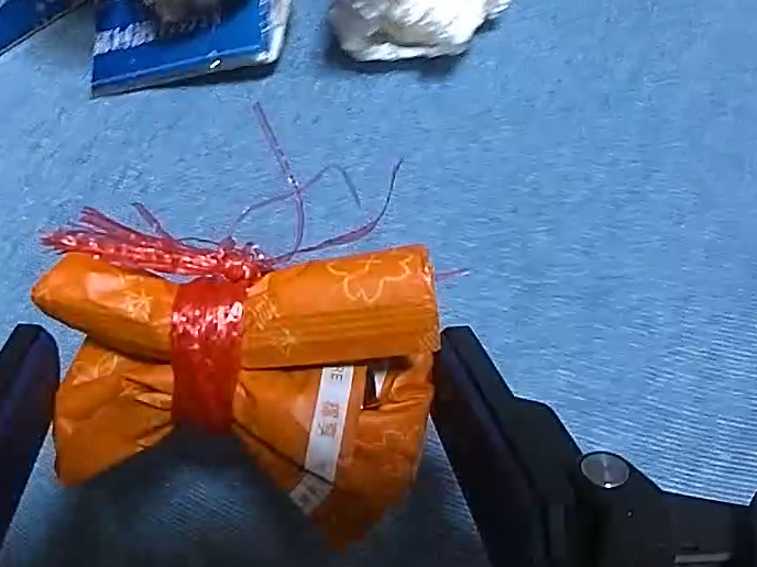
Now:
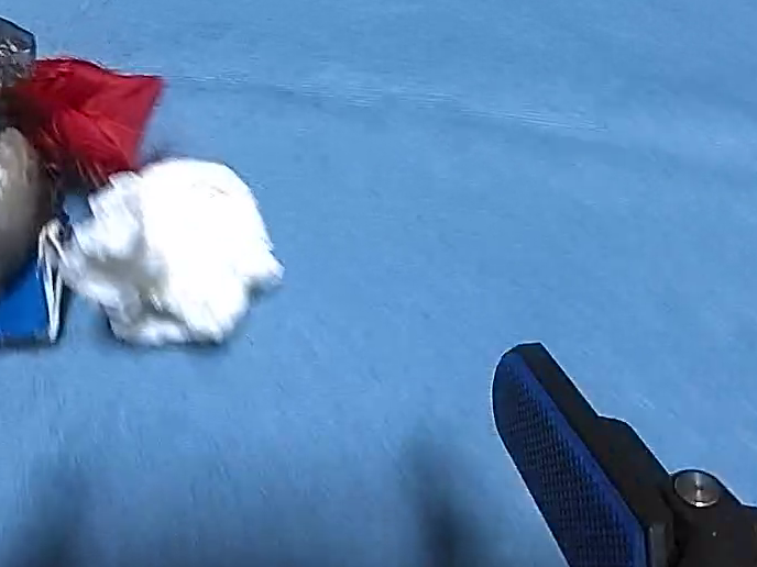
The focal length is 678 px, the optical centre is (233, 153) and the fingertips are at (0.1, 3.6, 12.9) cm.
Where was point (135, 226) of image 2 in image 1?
out of view
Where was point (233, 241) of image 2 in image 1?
out of view
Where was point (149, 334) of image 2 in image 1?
[380, 51]
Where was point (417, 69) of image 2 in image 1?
out of view
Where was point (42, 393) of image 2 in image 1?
[257, 116]
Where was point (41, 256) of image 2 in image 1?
out of view
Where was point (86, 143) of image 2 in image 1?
out of view
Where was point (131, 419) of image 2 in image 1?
[360, 133]
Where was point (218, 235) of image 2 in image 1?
out of view
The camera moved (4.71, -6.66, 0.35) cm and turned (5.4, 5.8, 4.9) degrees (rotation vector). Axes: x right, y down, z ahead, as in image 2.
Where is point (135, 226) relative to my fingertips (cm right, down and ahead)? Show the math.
Match in image 1: out of view, so can't triangulate
Depth by eye ≈ 16.8 cm
Right of the camera = (x − centre x) × depth ÷ focal length = (135 − 233) × 16.8 ÷ 678 = -2.4 cm
Down from the camera = (y − centre y) × depth ÷ focal length = (226 − 153) × 16.8 ÷ 678 = 1.8 cm
From the fingertips = (right, down, depth) − fingertips = (-2.4, 1.8, 16.8) − (0.1, 3.6, 12.9) = (-2.5, -1.8, 3.9) cm
If I closed now, would that point be between the fingertips? no
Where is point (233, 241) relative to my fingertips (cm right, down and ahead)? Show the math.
Match in image 1: out of view, so can't triangulate
Depth by eye ≈ 18.6 cm
Right of the camera = (x − centre x) × depth ÷ focal length = (233 − 233) × 18.6 ÷ 678 = 0.0 cm
Down from the camera = (y − centre y) × depth ÷ focal length = (241 − 153) × 18.6 ÷ 678 = 2.4 cm
From the fingertips = (right, down, depth) − fingertips = (0.0, 2.4, 18.6) − (0.1, 3.6, 12.9) = (-0.1, -1.2, 5.7) cm
If I closed now, would that point be between the fingertips? no
